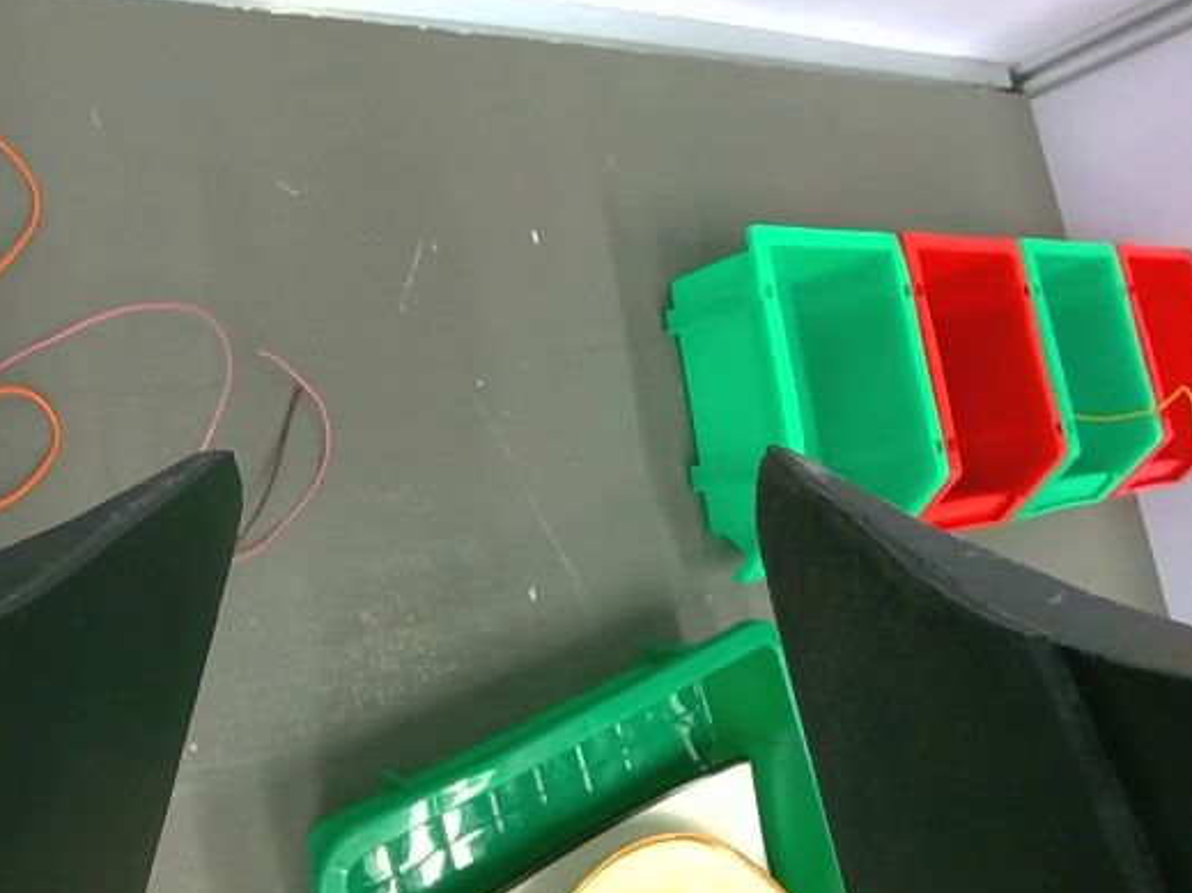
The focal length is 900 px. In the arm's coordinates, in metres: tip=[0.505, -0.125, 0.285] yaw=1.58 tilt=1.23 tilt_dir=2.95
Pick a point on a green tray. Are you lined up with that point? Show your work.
Green tray: pixel (832, 366)
Where the gripper would land if it went straight down: (192, 569)
Offset right in the picture ~ 0.361 m
Offset up in the picture ~ 0.133 m
Picture right, in the arm's axes = (cos(yaw), sin(yaw)) = (cos(1.58), sin(1.58)) = (-0.009, 1.000)
Picture up, in the arm's axes = (-sin(yaw), cos(yaw)) = (-1.000, -0.009)
Move = offset right * picture right + offset up * picture up = 0.361 * (-0.009, 1.000) + 0.133 * (-1.000, -0.009) = (-0.136, 0.360) m
Goal = tip + move = (0.505, -0.125) + (-0.136, 0.360) = (0.369, 0.235) m
Length of the move = sqrt((-0.136)**2 + 0.360**2) = 0.385 m
Lined up (within 0.02 m)? 0.385 >= 0.02, so no
